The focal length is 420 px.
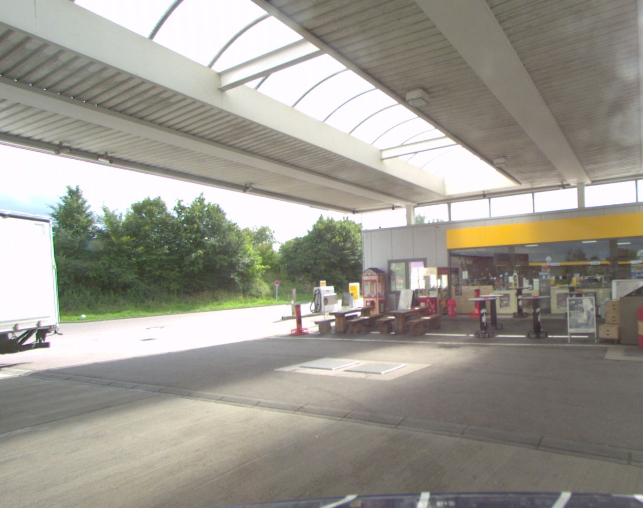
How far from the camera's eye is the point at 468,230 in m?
16.0

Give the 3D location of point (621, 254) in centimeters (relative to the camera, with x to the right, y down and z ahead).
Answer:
(1543, -6, 1862)

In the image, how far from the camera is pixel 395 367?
27.7ft

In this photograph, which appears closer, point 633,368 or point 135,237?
point 633,368

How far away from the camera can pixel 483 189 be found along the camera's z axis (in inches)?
594

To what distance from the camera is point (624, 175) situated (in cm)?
1215

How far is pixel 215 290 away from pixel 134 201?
8309mm

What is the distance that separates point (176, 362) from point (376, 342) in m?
5.29

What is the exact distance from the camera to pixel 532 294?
565 inches

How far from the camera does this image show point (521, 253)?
59.5 feet

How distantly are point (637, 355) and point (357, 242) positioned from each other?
122 feet

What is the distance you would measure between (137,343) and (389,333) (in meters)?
10.1

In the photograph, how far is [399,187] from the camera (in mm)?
14819

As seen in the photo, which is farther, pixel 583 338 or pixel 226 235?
pixel 226 235

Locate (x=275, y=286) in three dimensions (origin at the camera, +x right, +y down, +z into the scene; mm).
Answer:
(-3788, 2971, 39590)

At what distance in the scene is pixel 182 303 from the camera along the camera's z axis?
108 ft

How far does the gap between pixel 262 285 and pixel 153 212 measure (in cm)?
1004

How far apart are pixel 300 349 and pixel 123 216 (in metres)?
25.9

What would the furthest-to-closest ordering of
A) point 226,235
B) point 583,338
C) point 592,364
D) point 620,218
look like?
point 226,235 → point 620,218 → point 583,338 → point 592,364

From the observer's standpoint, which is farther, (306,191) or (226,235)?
(226,235)

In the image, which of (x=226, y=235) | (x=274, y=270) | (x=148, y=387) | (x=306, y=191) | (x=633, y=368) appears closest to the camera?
(x=633, y=368)

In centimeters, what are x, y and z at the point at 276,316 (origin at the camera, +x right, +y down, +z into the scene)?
(-238, 371, 2585)

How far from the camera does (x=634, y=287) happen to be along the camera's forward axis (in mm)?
11286
